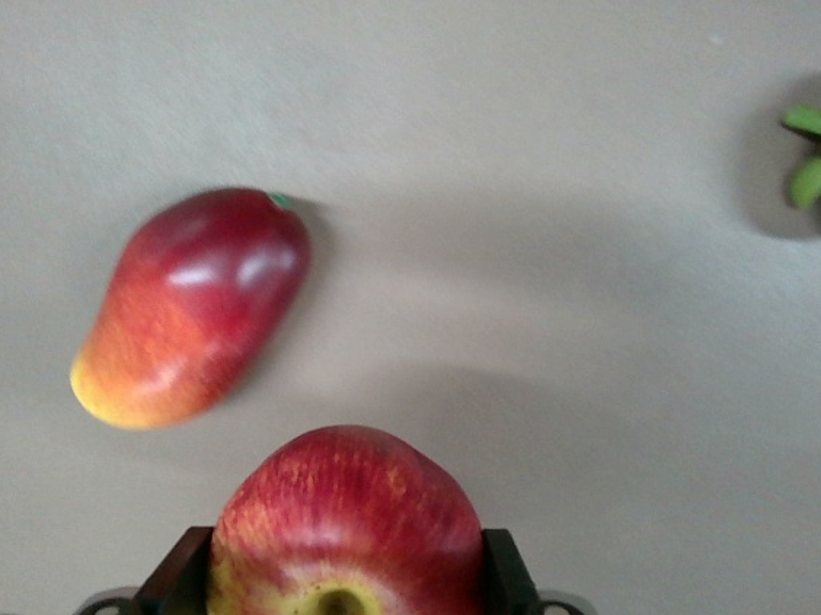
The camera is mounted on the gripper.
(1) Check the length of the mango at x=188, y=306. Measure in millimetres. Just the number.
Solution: 115
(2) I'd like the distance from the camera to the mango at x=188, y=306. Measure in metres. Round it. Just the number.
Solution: 0.21
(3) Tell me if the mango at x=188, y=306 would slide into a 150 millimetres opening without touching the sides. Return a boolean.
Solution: true
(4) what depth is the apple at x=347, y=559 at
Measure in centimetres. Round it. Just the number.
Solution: 13
